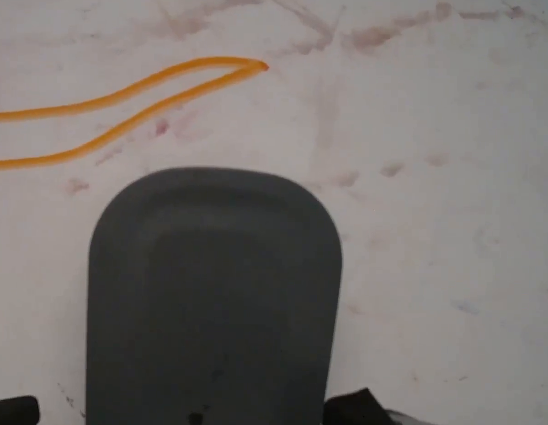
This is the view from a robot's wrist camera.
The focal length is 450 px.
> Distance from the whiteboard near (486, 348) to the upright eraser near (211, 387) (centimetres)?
9.4 centimetres
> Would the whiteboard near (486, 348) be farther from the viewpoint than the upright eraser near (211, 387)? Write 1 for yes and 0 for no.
1
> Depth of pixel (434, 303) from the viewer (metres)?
0.138 metres
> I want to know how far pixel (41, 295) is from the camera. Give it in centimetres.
11.0 centimetres
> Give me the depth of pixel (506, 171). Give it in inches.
5.5 inches
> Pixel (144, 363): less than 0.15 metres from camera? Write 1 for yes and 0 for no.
1
